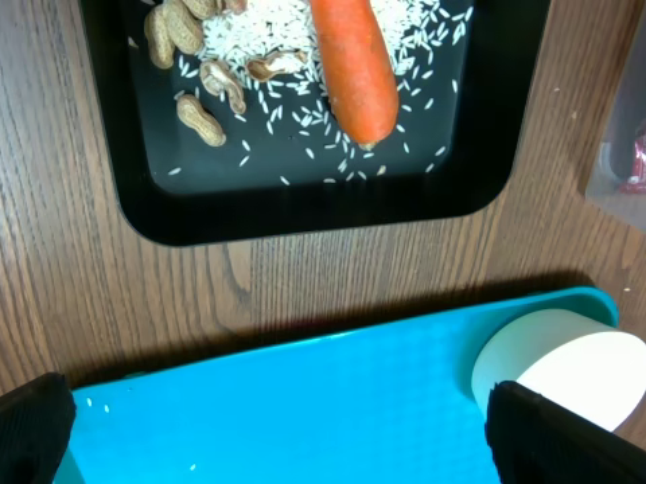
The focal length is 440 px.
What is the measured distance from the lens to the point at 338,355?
0.301m

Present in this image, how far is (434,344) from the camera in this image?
0.321 meters

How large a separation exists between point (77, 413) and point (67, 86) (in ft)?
0.656

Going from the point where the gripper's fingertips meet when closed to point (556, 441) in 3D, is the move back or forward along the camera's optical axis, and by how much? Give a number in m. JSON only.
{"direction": "back", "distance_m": 0.018}

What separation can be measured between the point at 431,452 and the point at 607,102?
29.2 centimetres

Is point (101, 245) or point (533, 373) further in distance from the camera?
point (533, 373)

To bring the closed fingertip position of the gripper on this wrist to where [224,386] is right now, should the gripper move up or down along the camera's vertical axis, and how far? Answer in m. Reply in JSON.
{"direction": "down", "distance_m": 0.062}

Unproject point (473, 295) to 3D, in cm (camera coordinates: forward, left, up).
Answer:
(31.3, -10.3, -3.7)

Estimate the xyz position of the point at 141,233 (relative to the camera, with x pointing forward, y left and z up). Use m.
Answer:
(0.183, 0.079, 0.004)

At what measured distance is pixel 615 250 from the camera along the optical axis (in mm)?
330

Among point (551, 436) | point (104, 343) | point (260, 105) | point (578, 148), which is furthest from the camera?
point (578, 148)

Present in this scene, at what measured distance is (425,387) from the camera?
339mm

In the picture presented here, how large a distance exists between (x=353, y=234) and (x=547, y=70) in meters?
0.139

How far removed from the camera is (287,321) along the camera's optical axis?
27.9 cm

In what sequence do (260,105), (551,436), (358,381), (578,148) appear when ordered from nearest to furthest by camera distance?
1. (551,436)
2. (260,105)
3. (578,148)
4. (358,381)

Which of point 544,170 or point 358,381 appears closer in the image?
point 544,170

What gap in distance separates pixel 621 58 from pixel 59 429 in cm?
31.5

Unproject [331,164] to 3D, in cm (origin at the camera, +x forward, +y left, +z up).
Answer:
(23.7, -0.4, 4.2)

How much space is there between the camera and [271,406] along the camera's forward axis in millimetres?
305

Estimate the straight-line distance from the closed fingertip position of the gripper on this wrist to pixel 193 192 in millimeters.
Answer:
152

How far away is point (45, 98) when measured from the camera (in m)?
0.186

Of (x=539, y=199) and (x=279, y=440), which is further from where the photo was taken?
(x=279, y=440)

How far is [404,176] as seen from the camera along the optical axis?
25.0 centimetres

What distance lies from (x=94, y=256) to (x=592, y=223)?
0.318m

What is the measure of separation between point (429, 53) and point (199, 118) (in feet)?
0.391

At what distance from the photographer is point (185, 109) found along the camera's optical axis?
19.7cm

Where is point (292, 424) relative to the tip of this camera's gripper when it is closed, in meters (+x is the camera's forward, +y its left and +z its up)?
(0.224, 0.013, -0.100)
